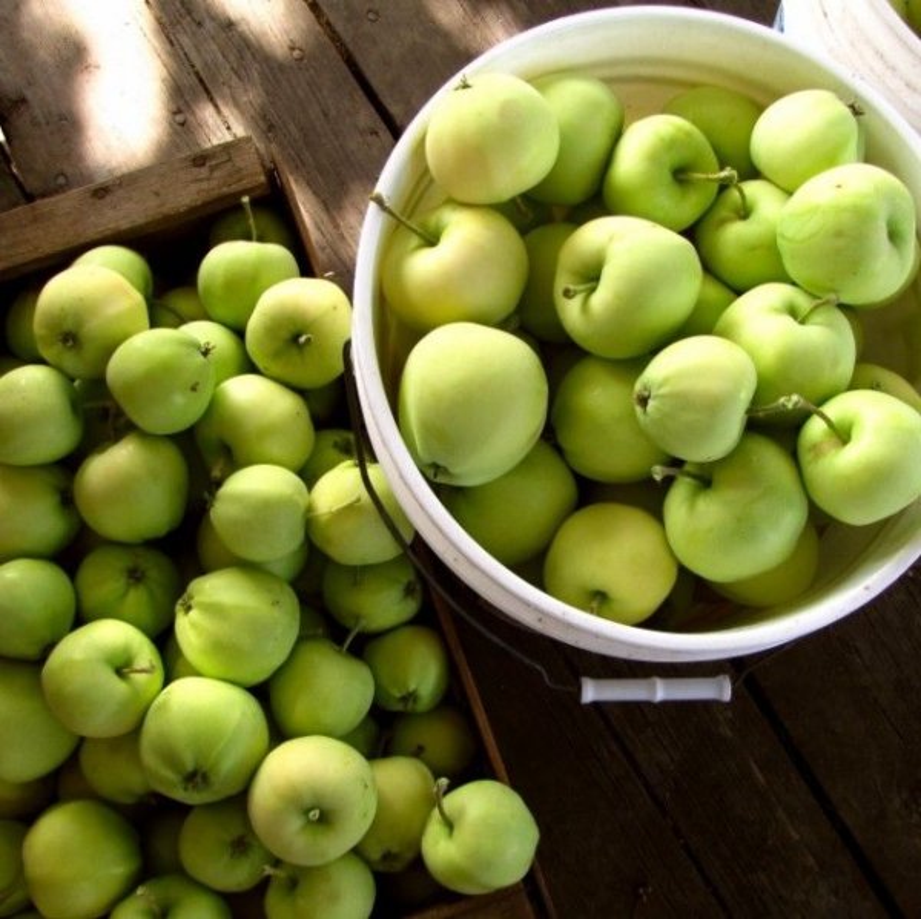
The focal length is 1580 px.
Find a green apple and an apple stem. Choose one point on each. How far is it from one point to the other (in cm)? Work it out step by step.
Green apple: at (470, 402), depth ≈ 74.2 cm
Apple stem: at (402, 218), depth ≈ 79.1 cm
Offset in the image plane ≈ 10.0 cm
Depth offset = 79.1 − 74.2 = 4.9 cm
Straight-line distance = √(offset in the image plane² + depth offset²) = √(10.0² + 4.9²) = 11.1 cm
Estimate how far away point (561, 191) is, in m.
0.839
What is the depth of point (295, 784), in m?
0.772
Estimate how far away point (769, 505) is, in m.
0.749
